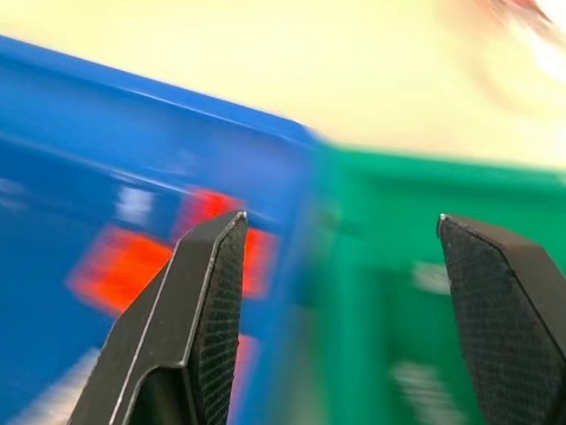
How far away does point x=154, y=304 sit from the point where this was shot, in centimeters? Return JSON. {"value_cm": 6.7}
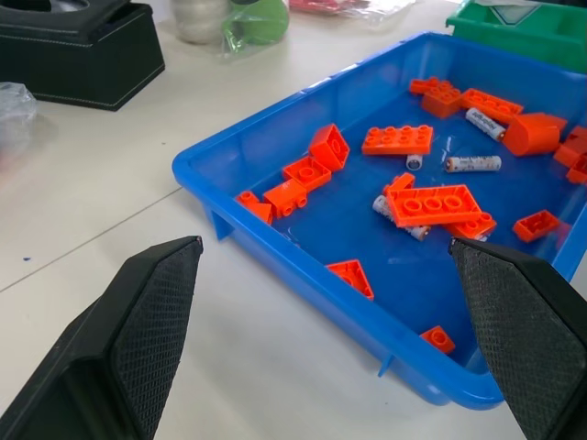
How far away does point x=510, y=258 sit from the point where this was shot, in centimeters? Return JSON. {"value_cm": 7.8}
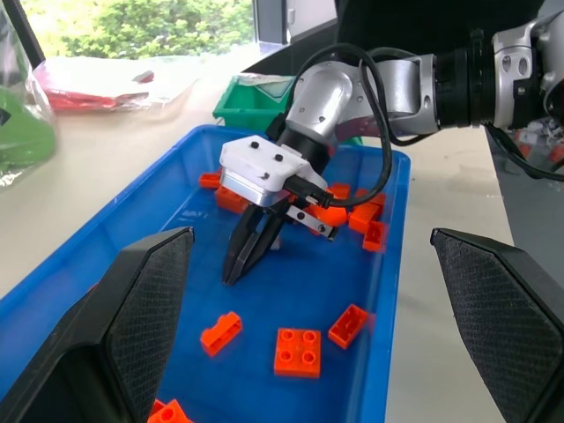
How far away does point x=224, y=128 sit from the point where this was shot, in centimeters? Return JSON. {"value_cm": 37.3}
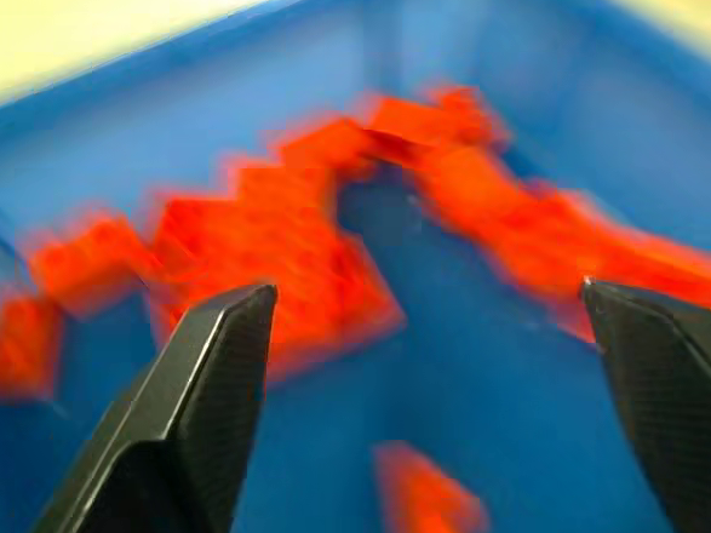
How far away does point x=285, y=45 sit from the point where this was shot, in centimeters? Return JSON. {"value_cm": 16.4}
